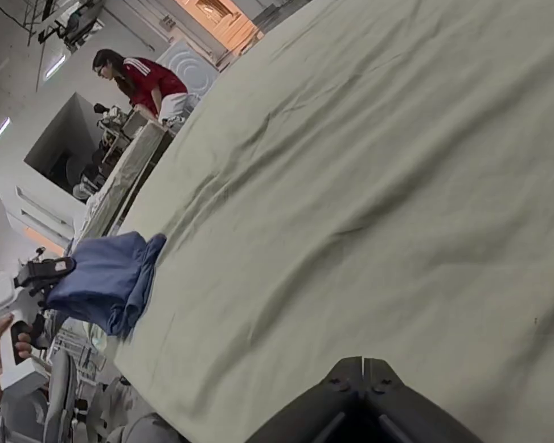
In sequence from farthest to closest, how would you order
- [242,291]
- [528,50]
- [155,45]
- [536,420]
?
[155,45] > [242,291] > [528,50] > [536,420]

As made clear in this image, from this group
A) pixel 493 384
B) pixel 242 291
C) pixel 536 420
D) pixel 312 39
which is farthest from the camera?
pixel 312 39

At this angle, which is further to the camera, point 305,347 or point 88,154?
point 88,154

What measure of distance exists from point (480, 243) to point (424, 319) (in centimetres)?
4.4

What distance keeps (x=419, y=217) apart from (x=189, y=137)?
32.06 inches

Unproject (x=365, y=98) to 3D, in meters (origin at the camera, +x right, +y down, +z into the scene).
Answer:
(0.076, -0.112, 0.273)

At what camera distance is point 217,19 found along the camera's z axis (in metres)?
7.08

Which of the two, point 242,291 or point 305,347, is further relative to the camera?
point 242,291

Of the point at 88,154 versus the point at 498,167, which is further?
the point at 88,154

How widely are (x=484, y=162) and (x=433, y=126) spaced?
55 mm

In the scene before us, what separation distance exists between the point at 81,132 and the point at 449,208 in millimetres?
8500

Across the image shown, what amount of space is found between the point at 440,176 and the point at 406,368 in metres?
0.11

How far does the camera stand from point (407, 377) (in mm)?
124

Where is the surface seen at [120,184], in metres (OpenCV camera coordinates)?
(-0.957, -0.218, 1.856)

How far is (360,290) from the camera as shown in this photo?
0.558 ft

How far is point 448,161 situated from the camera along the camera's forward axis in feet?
0.54

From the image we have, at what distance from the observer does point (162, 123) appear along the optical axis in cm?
206.3

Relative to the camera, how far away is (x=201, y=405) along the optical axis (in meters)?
0.23

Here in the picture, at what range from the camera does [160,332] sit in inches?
13.75

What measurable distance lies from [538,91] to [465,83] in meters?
0.06

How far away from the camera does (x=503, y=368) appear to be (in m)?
0.09

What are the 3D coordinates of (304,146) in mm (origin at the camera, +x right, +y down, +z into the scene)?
(25, -73, 308)

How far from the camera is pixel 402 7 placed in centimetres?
35.1
